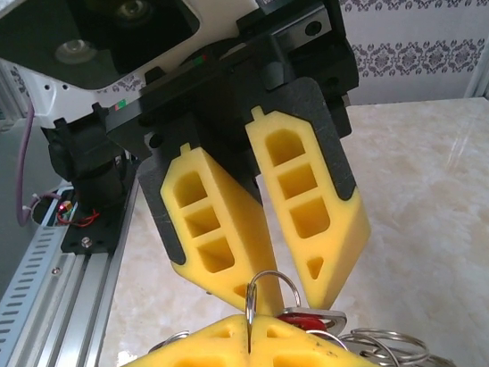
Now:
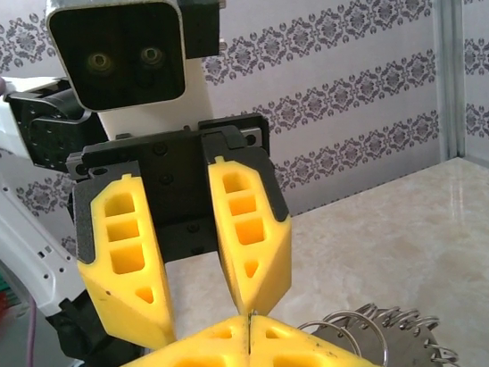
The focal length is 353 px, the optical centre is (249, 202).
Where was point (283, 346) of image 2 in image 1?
on the gripper
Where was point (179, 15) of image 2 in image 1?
out of view
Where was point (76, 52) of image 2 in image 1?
moved
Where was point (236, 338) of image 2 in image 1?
on the gripper
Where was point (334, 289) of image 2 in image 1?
hidden
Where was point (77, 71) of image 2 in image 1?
moved
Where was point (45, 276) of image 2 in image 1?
[46, 87]
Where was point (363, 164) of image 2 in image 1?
[389, 76]
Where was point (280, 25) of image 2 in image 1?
out of view
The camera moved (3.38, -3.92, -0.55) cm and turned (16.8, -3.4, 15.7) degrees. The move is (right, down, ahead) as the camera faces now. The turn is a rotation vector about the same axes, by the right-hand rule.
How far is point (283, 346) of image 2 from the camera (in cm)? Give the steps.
Same point in image 1: it moves with the camera, so can't triangulate
Depth ≈ 7.3 cm
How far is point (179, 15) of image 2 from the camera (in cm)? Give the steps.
Same point in image 1: out of view, so can't triangulate
Depth ≈ 11.9 cm
